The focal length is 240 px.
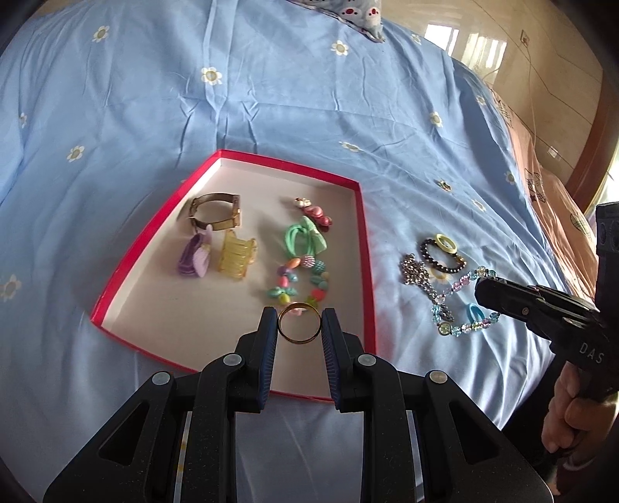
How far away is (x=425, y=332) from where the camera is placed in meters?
0.199

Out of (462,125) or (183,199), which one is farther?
(462,125)

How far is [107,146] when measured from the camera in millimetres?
318

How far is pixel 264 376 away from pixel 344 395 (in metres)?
0.028

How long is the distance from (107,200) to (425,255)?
0.440 m

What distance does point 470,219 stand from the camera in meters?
0.362

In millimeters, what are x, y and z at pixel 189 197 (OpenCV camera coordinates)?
(-128, -67, 255)

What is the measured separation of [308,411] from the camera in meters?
0.144

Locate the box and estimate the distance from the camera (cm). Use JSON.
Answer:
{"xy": [366, 248], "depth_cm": 23.5}

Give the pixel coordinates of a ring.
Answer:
(300, 322)

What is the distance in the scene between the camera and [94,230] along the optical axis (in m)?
0.210

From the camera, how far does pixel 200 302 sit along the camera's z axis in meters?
0.184

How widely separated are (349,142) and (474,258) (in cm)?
33.5

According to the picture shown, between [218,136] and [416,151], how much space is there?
45.5 centimetres

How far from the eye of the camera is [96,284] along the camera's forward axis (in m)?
0.166

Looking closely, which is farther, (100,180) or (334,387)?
(100,180)

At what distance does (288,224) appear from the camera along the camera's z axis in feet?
0.889

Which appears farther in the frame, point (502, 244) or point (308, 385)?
point (502, 244)

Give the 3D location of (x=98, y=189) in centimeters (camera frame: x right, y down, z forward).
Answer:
(-30.2, -9.9, 25.7)
